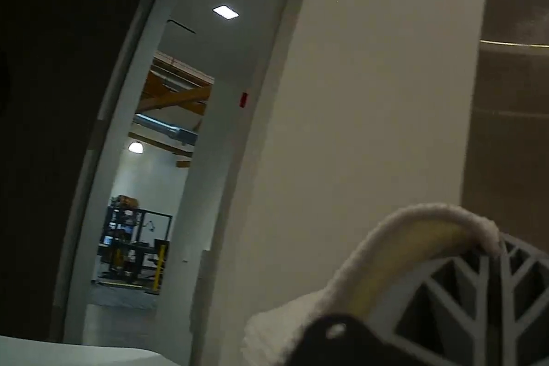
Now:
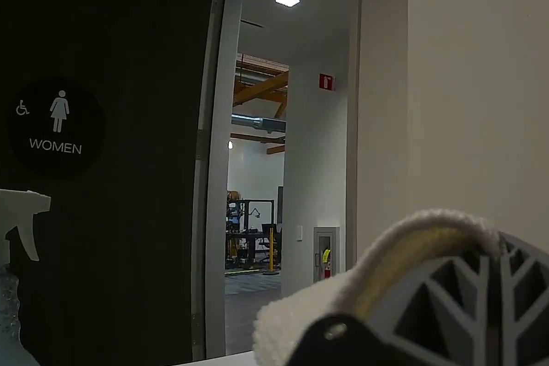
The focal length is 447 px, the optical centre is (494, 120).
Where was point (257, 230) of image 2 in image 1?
[149, 244]
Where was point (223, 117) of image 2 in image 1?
[126, 112]
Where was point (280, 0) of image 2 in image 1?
[218, 10]
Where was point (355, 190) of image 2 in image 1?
[228, 207]
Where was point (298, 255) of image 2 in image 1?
[181, 277]
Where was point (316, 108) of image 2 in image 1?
[226, 126]
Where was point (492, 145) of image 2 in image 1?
[332, 170]
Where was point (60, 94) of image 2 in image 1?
out of view
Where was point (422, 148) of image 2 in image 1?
[272, 165]
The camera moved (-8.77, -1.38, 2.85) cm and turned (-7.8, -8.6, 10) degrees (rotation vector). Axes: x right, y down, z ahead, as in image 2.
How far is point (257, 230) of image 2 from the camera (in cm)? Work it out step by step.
In image 1: (149, 244)
Lens distortion: too large to triangulate
Depth ≈ 462.4 cm
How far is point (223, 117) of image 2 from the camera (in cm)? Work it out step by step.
In image 1: (126, 112)
Lens distortion: too large to triangulate
Depth ≈ 161.4 cm
